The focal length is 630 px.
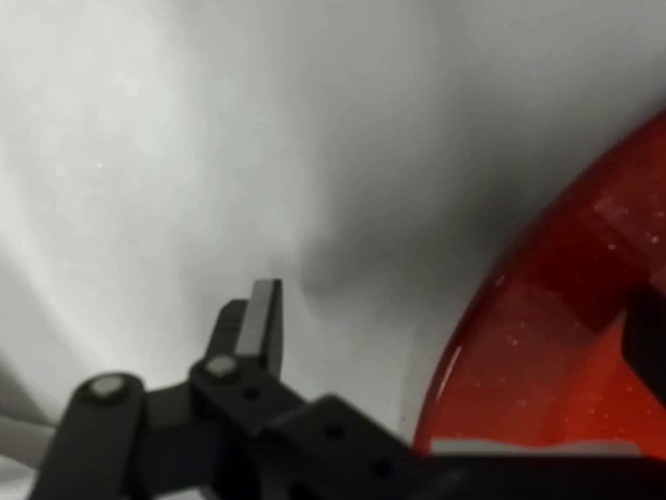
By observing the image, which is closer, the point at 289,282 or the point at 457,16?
the point at 457,16

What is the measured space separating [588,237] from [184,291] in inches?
4.23

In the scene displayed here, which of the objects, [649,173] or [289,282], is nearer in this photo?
[649,173]

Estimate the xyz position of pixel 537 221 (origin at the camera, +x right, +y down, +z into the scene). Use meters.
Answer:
(0.051, -0.007, 0.157)

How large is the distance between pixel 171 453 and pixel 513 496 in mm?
60

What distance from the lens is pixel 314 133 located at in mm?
160

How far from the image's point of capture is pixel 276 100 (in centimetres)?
15.8

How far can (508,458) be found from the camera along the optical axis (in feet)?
0.321

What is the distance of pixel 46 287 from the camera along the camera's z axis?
7.10 inches

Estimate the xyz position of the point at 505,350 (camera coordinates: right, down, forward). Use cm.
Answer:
(4.4, 2.6, 16.4)

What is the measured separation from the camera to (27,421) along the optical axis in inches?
7.73

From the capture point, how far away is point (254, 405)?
4.24 inches

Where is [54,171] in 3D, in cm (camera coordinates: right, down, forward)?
(-7.4, -2.1, 16.8)

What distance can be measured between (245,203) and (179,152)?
2.2cm

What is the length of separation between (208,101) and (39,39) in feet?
0.145

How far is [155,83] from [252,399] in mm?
89

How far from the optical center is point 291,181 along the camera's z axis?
0.165m

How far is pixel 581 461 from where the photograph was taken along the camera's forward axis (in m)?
0.097

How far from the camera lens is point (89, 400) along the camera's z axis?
0.107 meters

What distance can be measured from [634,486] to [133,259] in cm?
13.3
